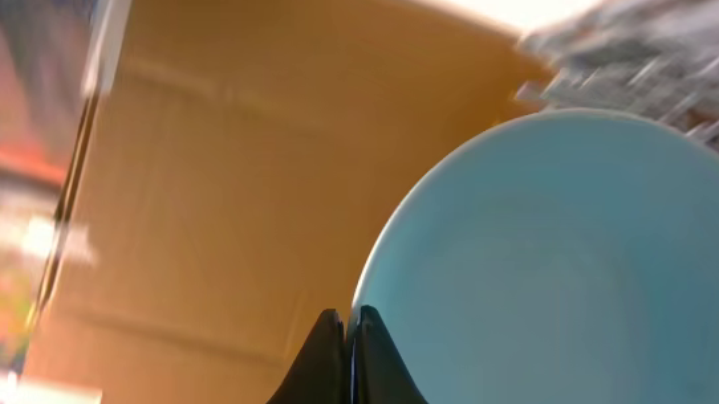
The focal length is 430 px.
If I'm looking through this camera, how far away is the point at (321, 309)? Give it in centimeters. 69.6 centimeters.
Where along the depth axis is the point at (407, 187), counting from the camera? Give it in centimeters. 68.4 centimeters.
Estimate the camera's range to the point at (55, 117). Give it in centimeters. 61.3 centimeters.
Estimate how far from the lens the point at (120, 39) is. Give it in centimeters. 60.7 centimeters.
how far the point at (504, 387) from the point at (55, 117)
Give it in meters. 0.714 meters.
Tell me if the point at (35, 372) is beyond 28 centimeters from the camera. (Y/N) Y.
